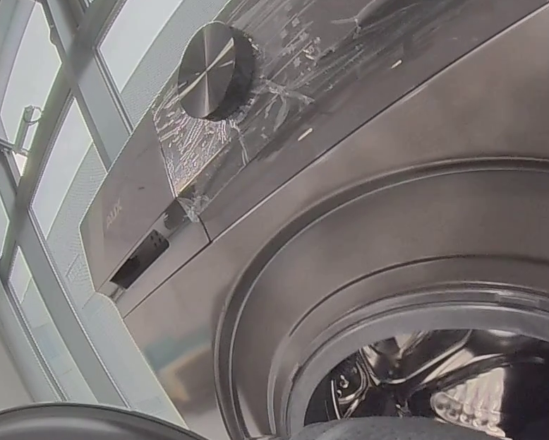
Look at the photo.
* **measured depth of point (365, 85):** 17 cm
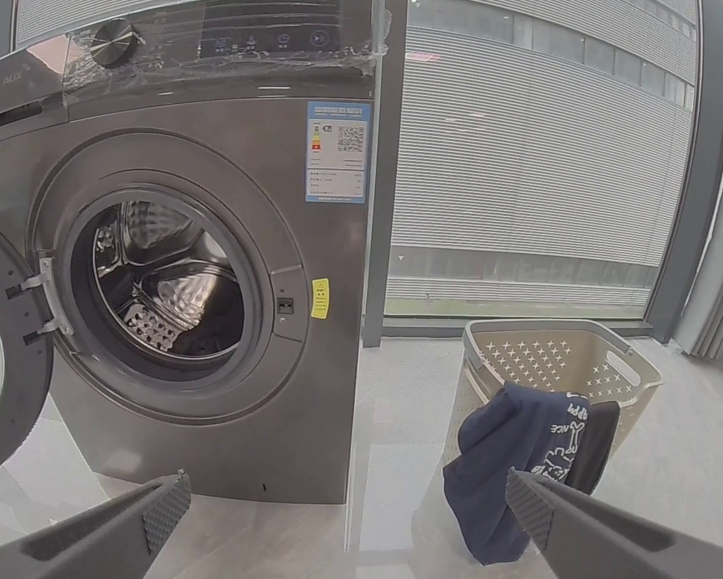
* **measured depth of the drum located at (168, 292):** 73 cm
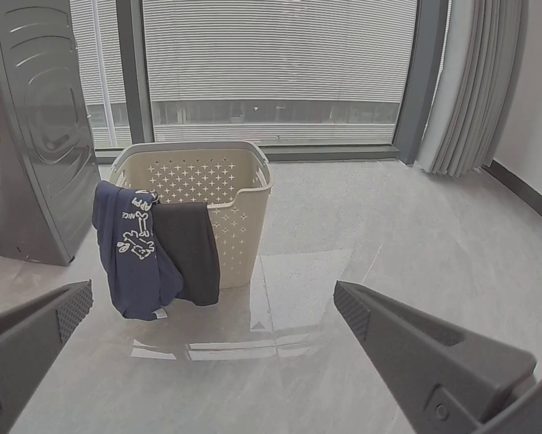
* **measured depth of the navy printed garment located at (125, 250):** 50 cm
